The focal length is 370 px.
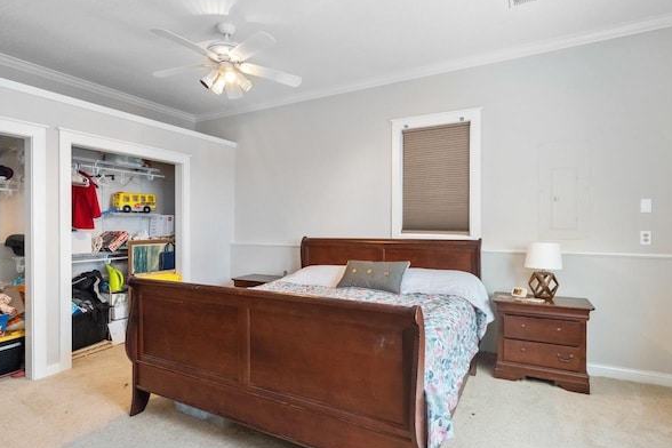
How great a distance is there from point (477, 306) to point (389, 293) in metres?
0.68

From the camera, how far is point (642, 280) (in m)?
2.95

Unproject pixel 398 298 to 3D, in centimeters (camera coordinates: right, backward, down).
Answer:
(48, -286, 58)

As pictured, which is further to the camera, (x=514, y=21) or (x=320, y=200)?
(x=320, y=200)

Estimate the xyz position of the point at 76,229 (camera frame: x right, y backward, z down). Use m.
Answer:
(-2.77, -3.91, 0.06)

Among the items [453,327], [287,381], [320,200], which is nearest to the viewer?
[287,381]

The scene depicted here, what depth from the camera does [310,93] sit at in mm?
4297

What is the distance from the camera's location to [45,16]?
273 centimetres

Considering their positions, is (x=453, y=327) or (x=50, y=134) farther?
(x=50, y=134)

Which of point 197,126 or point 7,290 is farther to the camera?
point 197,126

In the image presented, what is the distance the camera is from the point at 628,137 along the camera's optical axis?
9.82 ft

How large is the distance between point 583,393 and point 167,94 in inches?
195

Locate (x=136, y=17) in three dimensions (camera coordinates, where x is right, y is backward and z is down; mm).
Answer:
(-1480, -2754, -1528)

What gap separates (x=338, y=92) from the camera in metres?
4.17

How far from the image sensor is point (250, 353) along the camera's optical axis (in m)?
1.96

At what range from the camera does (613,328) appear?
9.98ft

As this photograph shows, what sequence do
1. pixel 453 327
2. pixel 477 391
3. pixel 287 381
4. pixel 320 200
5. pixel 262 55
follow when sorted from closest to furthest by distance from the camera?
1. pixel 287 381
2. pixel 453 327
3. pixel 477 391
4. pixel 262 55
5. pixel 320 200

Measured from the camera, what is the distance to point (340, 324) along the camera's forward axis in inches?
67.8

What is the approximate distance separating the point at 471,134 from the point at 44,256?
12.7 ft

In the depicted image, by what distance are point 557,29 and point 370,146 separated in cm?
186

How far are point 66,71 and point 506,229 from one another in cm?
452

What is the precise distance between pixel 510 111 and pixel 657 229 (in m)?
1.46

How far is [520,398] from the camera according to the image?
2.64 metres
